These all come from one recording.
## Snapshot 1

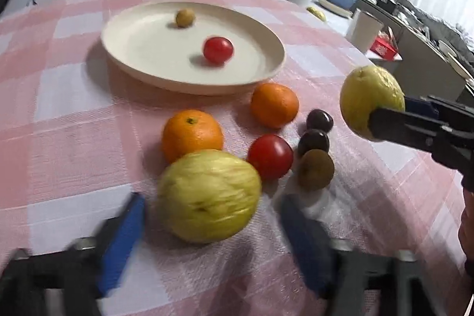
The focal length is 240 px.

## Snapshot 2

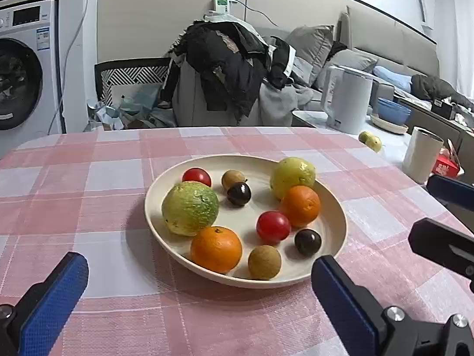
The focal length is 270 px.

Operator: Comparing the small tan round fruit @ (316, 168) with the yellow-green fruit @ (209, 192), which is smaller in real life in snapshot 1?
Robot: The small tan round fruit
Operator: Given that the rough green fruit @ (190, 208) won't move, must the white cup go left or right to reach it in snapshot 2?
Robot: Left
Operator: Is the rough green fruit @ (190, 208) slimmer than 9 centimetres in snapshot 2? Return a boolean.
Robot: True
